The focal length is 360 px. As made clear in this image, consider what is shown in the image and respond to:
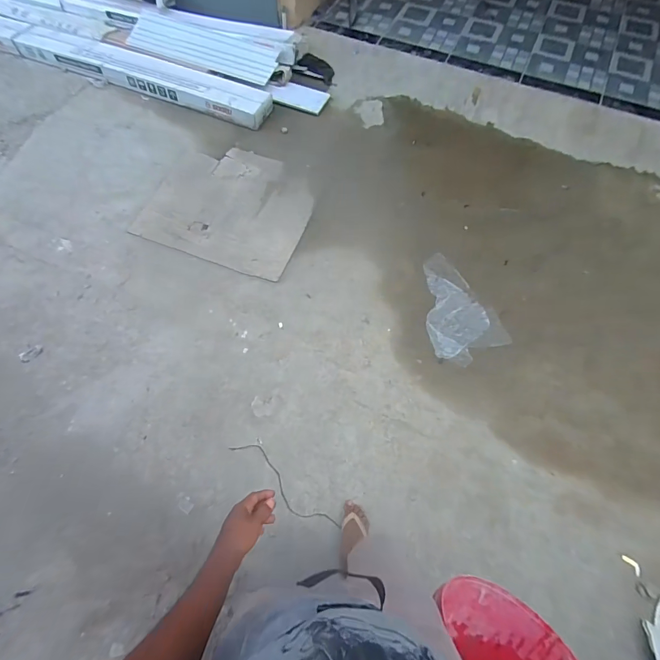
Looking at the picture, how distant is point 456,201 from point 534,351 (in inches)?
35.21

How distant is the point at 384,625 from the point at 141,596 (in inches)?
43.75

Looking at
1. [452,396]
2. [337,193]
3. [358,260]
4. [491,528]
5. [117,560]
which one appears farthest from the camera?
[337,193]

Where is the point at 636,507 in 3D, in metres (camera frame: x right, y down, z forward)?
(1.156, 0.668, 1.445)

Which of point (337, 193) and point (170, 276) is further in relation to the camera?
point (337, 193)

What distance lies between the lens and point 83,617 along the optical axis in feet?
3.523

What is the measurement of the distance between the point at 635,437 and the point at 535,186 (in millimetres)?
1354

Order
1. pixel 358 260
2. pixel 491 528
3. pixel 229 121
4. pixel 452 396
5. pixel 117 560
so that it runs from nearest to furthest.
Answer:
pixel 117 560
pixel 491 528
pixel 452 396
pixel 358 260
pixel 229 121

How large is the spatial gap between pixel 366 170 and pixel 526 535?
6.318ft

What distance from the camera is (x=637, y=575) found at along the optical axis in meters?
1.366

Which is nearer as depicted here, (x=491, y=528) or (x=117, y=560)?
(x=117, y=560)

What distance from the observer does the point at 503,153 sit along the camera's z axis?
2.112 metres

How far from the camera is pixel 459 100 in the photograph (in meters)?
2.314

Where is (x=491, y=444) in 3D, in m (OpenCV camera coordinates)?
(0.646, 0.458, 1.498)

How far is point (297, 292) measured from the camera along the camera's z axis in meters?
1.788

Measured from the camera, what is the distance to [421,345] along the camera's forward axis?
168.7cm

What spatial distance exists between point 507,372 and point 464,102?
177.2cm

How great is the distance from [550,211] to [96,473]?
2.547m

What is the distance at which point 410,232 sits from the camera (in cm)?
193.5

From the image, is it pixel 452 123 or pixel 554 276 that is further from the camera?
pixel 452 123

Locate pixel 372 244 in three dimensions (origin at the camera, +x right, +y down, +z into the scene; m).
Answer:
(0.217, -0.449, 1.870)

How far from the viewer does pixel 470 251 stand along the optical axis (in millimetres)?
1938

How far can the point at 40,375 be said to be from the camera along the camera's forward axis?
144.3 centimetres
